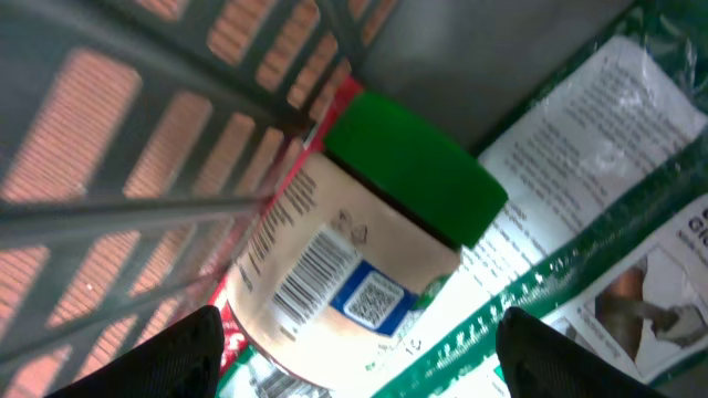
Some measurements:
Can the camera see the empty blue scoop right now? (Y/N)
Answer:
N.
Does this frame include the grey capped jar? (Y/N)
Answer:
N.
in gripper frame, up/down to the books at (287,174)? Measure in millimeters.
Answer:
I can't see the books here.
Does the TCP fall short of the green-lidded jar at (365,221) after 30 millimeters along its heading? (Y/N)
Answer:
N.
